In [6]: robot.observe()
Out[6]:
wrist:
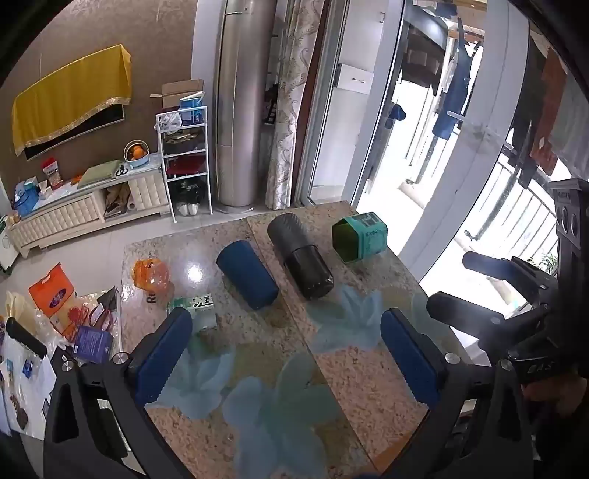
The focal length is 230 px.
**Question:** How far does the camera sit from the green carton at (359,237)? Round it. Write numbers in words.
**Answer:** forty-four centimetres

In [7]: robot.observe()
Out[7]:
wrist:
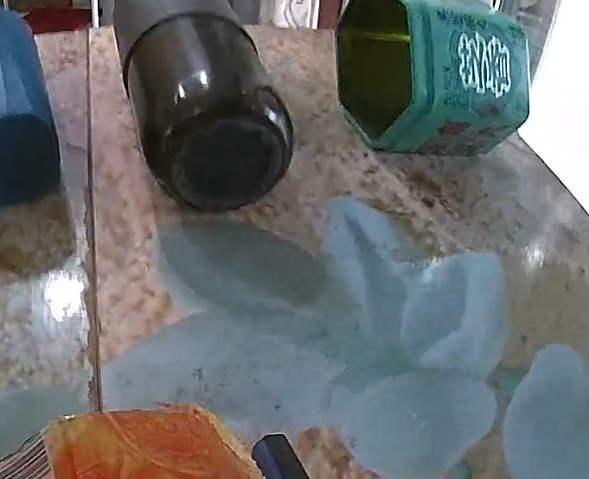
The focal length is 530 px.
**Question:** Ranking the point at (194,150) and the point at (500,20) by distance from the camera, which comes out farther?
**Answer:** the point at (500,20)

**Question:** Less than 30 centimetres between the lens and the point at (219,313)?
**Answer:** yes

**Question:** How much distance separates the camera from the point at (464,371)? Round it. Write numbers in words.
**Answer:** twenty-one centimetres

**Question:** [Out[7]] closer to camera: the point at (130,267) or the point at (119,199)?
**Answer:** the point at (130,267)

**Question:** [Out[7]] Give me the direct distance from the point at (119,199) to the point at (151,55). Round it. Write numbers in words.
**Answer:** seven centimetres

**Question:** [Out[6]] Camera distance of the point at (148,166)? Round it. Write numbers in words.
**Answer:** one hundred thirty-four centimetres

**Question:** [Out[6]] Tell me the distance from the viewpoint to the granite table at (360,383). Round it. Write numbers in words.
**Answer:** thirty-two centimetres

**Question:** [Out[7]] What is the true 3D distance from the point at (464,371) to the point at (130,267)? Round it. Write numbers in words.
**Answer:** fifteen centimetres

